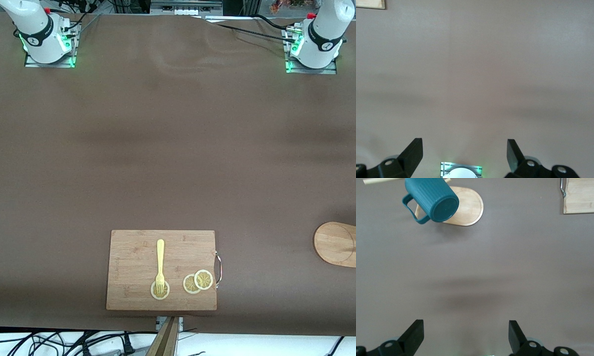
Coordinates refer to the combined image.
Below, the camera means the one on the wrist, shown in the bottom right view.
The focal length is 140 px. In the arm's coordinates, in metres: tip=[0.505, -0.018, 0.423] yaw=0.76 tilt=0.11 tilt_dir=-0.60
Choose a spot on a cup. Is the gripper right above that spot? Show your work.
Cup: at (432, 200)
Where the gripper would land: (471, 263)
Gap right in the image ≈ -0.070 m
Gap up in the image ≈ 0.174 m
Image right, in the arm's axes = (cos(yaw), sin(yaw)) = (cos(0.76), sin(0.76)) = (0.725, 0.689)
Image up, in the arm's axes = (-sin(yaw), cos(yaw)) = (-0.689, 0.725)
Move = gap right × image right + gap up × image up = -0.070 × (0.725, 0.689) + 0.174 × (-0.689, 0.725) = (-0.171, 0.078) m
Goal = tip + move = (0.505, -0.018) + (-0.171, 0.078) = (0.334, 0.060) m
Distance to move = √((-0.171)² + 0.078²) = 0.188 m
Lined up (within 0.02 m)? 0.188 ≥ 0.02, so no
